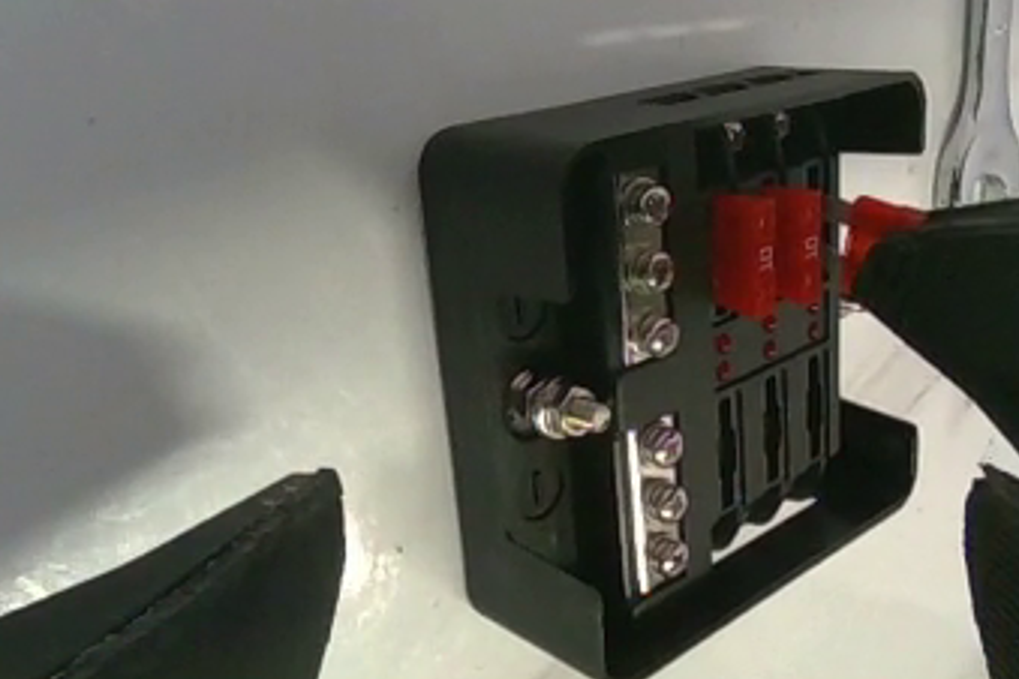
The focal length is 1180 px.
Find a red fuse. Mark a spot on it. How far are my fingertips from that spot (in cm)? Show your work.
Where the fingertips would meet: pixel (601, 487), depth ≈ 15.0 cm
Red fuse: pixel (743, 217), depth ≈ 17.8 cm
Ahead = object depth - fingertip depth = 17.8 - 15.0 = 2.8 cm
Right of the fingertips ≈ 2.0 cm
Down from the fingertips ≈ -3.7 cm
Straight-line distance = √(ahead² + right² + down²) = √(2.8² + 2.0² + (-3.7)²) = 5.1 cm
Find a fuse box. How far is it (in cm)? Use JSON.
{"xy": [662, 452], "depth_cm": 18.1}
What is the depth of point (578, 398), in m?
0.171
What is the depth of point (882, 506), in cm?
22.0
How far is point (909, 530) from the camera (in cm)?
30.6
